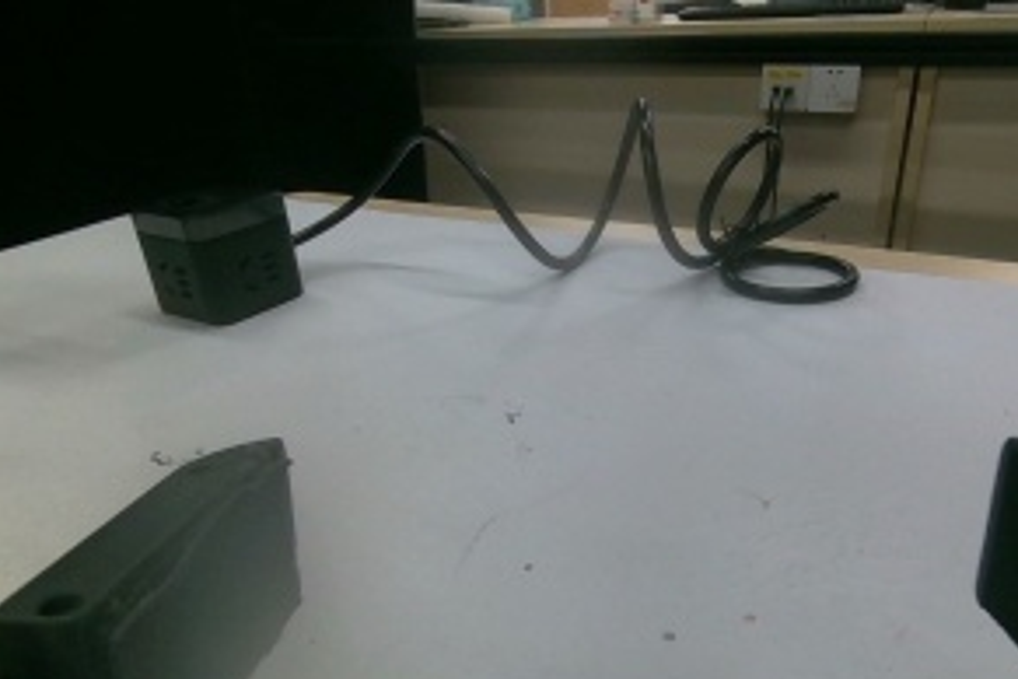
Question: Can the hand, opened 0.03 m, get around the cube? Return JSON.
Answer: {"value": false}

